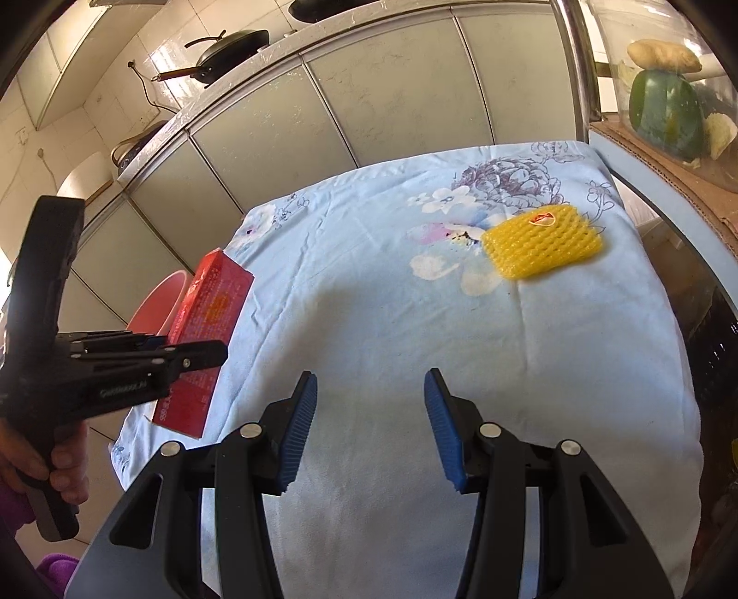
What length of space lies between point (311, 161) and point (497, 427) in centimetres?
79.5

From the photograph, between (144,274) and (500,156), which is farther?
(144,274)

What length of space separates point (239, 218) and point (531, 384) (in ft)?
3.06

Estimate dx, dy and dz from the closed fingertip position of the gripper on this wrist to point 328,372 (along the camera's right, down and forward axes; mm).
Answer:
(-29, 9, 54)

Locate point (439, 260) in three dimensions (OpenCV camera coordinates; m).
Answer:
(0.053, -0.033, 0.211)

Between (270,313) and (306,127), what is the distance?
616mm

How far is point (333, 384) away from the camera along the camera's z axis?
176 mm

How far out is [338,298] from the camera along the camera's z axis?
227 millimetres

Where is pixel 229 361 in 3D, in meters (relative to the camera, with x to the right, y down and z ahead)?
(-0.128, 0.051, 0.231)

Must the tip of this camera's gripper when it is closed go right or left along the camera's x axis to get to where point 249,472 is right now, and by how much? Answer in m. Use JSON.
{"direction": "left", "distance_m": 0.033}

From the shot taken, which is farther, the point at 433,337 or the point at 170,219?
the point at 170,219

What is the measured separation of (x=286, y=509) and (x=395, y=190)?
30.9cm

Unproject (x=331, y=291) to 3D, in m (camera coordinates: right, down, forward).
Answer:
(-0.033, -0.010, 0.235)

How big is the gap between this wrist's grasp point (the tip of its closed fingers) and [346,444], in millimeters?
47

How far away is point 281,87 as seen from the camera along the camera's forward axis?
53.9 cm

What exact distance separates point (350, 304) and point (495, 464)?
0.550 feet

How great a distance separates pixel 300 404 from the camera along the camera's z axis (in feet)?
0.32

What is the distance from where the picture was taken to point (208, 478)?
0.203 ft

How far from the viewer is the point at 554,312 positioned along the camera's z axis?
144 millimetres

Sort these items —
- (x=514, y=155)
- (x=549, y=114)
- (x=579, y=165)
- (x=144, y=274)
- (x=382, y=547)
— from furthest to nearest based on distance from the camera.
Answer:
(x=144, y=274), (x=549, y=114), (x=514, y=155), (x=579, y=165), (x=382, y=547)

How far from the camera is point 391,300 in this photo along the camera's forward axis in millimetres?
205

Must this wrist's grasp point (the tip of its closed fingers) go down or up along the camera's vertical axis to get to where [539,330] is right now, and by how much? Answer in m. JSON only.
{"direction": "up", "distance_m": 0.021}

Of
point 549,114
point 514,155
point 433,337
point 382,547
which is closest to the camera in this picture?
point 382,547

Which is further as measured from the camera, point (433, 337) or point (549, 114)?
point (549, 114)

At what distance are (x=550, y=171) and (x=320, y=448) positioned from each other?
0.30 m

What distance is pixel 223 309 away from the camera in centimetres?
18.9

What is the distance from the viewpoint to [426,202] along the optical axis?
26.6 cm
